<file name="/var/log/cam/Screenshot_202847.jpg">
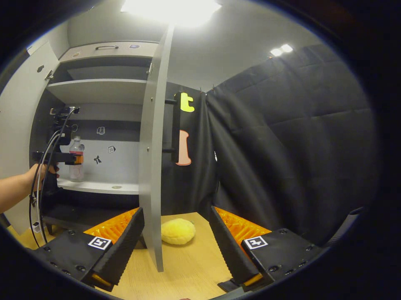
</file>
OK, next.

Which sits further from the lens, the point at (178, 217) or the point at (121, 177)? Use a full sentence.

Seen from the camera, of the point at (121, 177) and the point at (178, 217) the further one is the point at (178, 217).

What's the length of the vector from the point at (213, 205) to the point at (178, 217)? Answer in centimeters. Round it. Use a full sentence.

The actual distance between the point at (213, 205) and the point at (178, 217) is close to 35 cm.

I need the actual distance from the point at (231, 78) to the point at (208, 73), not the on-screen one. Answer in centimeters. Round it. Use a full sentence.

The estimated distance from the point at (208, 73) to the point at (231, 78) is 43 cm.

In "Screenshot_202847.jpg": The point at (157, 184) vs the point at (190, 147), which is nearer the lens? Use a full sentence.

Of the point at (190, 147) and the point at (157, 184), the one nearer the lens is the point at (157, 184).

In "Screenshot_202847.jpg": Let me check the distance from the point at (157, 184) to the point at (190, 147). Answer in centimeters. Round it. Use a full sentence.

A string stretched from the point at (157, 184) to the point at (190, 147) would measure 88 cm.

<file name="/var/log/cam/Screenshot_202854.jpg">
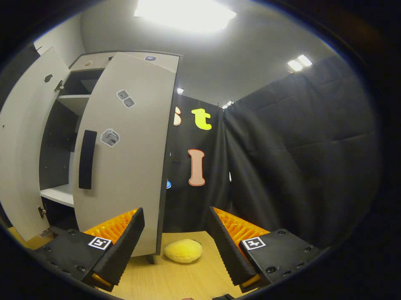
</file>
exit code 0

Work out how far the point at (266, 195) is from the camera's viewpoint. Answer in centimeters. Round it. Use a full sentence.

Along the camera's viewing axis, the point at (266, 195) is 77 cm out.

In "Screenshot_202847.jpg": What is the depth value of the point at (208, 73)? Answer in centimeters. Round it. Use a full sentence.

Looking through the camera, the point at (208, 73) is about 134 cm away.

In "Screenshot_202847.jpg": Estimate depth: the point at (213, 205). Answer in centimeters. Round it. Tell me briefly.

The point at (213, 205) is at a depth of 107 cm.

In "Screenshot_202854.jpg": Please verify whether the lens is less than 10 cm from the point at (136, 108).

nope

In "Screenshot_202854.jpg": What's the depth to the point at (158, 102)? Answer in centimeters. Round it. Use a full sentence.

The point at (158, 102) lies at roughly 38 cm from the camera.

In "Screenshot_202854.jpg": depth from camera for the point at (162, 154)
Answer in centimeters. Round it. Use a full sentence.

From where the picture was taken, the point at (162, 154) is about 38 cm away.

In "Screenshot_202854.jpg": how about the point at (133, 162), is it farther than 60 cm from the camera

nope

